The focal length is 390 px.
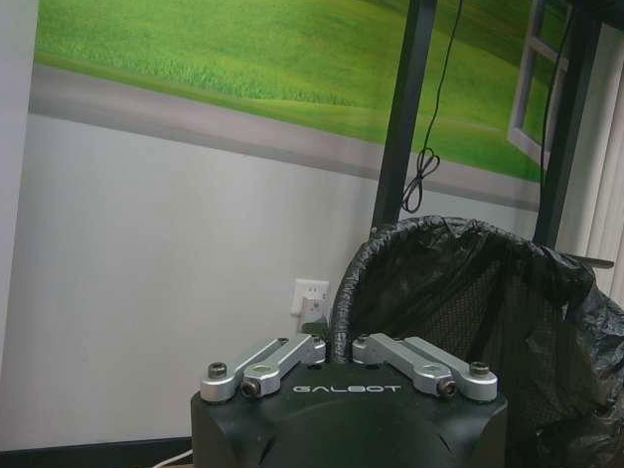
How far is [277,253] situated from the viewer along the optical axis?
87.8 centimetres

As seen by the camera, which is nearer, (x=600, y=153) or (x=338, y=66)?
(x=338, y=66)

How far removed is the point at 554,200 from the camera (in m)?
1.01

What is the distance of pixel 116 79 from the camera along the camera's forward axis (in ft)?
2.37

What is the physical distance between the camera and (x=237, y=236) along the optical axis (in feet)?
2.76

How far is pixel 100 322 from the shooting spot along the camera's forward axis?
0.76 meters

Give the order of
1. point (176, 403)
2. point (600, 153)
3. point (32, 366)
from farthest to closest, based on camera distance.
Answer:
point (600, 153), point (176, 403), point (32, 366)

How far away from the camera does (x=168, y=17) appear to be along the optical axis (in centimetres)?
74.2

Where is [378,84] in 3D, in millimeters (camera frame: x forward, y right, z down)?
(919, 155, -348)

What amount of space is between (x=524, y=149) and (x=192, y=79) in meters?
0.91

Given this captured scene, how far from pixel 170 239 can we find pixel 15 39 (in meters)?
0.42

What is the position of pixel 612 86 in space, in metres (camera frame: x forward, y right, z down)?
(1.022, 0.790, -0.386)

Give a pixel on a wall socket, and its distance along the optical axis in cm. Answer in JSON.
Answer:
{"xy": [312, 297], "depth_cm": 90.0}

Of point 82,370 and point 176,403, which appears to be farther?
point 176,403

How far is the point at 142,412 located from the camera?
2.665ft

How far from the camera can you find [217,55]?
782mm

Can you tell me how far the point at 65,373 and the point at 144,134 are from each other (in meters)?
0.48

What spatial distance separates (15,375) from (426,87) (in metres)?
1.07
